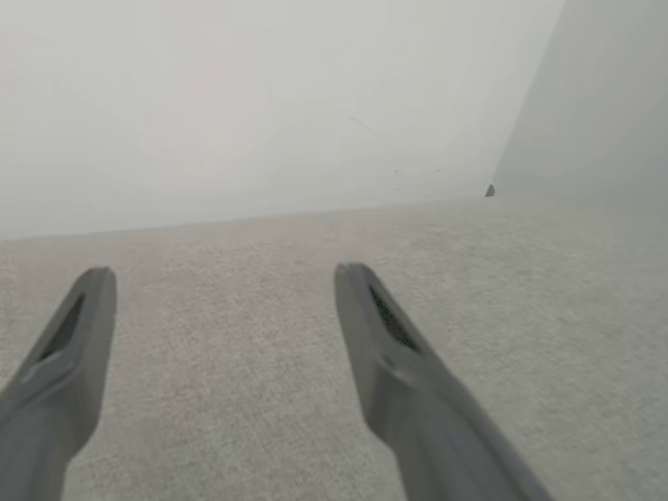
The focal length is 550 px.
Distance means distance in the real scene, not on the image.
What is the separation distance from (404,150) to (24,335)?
495mm

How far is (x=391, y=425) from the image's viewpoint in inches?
3.45

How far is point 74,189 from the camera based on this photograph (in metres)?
0.431

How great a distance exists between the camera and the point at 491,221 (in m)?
0.425

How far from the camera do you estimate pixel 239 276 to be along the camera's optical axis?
29.9cm

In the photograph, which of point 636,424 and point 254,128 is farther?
point 254,128

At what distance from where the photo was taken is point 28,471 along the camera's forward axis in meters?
0.065

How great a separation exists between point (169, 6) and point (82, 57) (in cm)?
8.0

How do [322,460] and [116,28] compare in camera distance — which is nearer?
[322,460]

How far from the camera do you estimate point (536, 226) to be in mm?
434

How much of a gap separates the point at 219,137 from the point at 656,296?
13.56 inches

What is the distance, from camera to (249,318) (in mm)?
270

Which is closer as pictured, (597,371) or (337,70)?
(597,371)

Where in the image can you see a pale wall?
[19, 14]

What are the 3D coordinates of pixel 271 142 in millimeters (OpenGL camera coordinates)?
(-60, 106, -530)

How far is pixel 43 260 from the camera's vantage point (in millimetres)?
279

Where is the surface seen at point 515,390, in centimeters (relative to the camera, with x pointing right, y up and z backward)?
(7.8, -6.0, -26.6)

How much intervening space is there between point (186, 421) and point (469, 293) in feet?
0.596
